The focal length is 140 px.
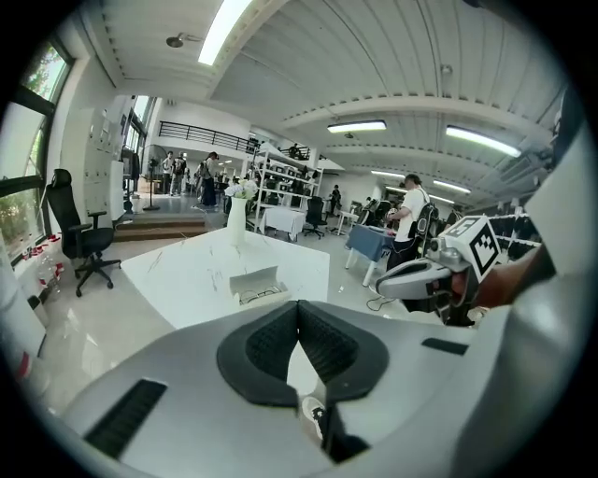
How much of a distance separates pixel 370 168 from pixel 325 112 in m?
3.228

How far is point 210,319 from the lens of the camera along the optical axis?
27.5 centimetres

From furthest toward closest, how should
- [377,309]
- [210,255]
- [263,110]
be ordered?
[263,110] → [377,309] → [210,255]

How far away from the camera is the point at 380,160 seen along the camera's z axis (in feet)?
13.587

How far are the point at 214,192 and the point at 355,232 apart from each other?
3.861m

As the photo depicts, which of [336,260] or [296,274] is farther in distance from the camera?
[336,260]

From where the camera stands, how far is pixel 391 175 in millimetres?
4485

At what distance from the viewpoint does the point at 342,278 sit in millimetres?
2055

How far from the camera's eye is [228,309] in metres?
0.321

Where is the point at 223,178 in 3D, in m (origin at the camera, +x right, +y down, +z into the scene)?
(-2.378, -1.849, 4.149)

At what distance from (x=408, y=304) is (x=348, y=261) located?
7.721ft

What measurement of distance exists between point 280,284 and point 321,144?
16.735ft

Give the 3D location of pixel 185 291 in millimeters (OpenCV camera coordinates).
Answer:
(-317, 164, 326)

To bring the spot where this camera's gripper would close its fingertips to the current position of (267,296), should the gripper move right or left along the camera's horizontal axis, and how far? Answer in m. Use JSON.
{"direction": "left", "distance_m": 0.092}

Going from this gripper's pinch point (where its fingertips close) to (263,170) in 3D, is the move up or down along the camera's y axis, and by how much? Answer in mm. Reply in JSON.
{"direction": "up", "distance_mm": 1498}

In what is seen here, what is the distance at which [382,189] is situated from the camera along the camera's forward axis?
4.917m

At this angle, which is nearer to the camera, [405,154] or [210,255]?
[210,255]

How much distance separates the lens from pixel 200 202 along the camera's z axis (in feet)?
12.280

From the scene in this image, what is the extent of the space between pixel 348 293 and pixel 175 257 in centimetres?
187.1

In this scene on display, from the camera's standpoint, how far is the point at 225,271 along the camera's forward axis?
47.1cm

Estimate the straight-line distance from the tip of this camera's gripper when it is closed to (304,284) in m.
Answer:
0.409

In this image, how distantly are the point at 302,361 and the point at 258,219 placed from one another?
3179mm

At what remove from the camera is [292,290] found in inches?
17.79

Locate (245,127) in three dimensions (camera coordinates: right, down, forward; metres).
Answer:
(-2.068, -4.379, 4.710)

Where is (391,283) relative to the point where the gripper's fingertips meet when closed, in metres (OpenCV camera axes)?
(0.122, 0.013, 0.056)

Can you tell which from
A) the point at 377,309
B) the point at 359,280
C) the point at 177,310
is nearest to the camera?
the point at 177,310

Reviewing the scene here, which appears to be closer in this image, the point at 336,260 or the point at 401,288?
the point at 401,288
